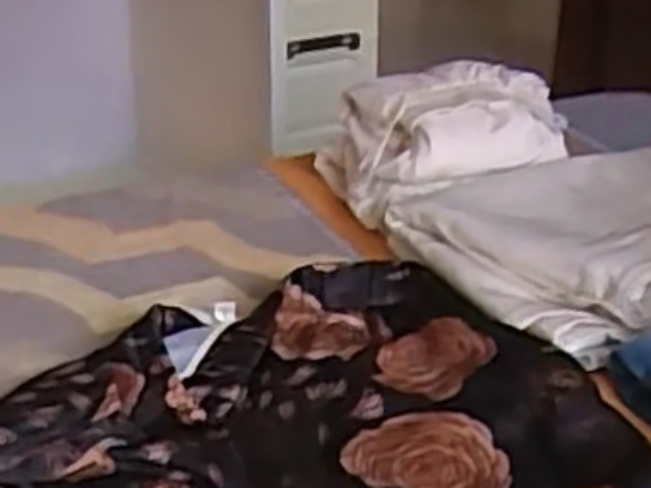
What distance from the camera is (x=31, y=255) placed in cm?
99.5

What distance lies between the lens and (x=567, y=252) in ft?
2.824

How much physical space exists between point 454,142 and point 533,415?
1.106 ft

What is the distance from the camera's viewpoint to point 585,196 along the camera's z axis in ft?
3.153

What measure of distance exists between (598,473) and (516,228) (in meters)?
0.257

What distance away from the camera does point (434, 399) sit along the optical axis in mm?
783

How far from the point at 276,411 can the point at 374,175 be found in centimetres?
31.4

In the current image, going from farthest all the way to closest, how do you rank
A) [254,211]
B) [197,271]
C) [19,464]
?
[254,211] → [197,271] → [19,464]

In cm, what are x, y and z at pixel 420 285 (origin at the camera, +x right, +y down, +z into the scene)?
(7.6, 3.3, 90.1)

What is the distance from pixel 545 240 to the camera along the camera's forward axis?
88.4cm

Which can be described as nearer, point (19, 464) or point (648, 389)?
point (19, 464)

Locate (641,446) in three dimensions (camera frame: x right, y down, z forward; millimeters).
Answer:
(200, 128, 711)

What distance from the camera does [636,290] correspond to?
0.815 metres

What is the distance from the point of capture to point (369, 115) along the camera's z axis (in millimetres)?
1066

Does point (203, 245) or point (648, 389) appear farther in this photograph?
point (203, 245)

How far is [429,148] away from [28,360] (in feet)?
1.291

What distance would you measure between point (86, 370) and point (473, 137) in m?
0.419

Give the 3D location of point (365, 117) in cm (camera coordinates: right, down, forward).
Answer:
(3.8, -12.0, 107.0)

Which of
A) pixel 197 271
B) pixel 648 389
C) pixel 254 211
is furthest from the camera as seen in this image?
pixel 254 211

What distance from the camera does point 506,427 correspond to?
0.746 metres

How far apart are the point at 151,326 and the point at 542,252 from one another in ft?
0.994

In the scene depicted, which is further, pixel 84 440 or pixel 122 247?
pixel 122 247

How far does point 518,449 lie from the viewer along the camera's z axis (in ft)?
2.404
